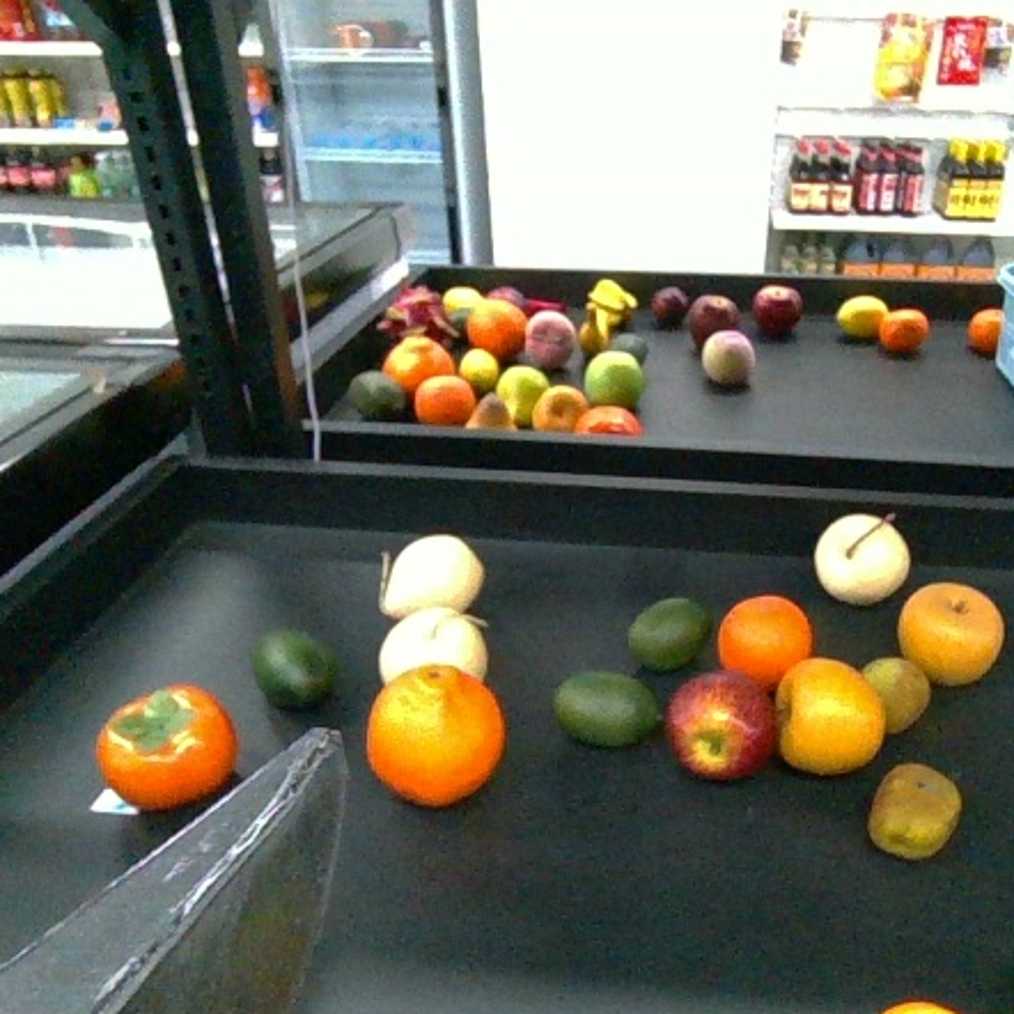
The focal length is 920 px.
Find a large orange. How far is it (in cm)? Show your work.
Pixel: (434, 732)
Opposite edges: (435, 666), (435, 806)
Size in the image = 806 - 666 = 140 px
True size ~ 9.9 cm
Depth = focal length * true size / size in the image = 920 * 9.9 / 140 = 65.1 cm
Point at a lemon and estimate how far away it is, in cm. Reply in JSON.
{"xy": [861, 310], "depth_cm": 177.6}
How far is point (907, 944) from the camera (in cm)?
57.4
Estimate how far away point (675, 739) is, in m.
0.686
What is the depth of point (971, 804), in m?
0.677
